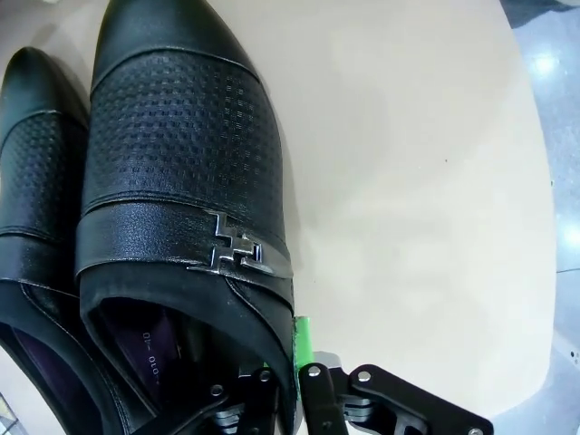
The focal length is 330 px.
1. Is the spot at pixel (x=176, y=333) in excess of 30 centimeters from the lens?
No
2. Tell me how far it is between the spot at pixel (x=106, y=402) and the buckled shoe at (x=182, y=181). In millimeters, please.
~110 millimeters
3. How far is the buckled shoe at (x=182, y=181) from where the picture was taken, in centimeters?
~10.1 centimeters
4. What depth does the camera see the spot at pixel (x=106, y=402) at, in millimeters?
~119 millimeters
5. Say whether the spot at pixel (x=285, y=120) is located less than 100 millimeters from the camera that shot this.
No
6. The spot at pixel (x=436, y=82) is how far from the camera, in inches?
~6.5 inches
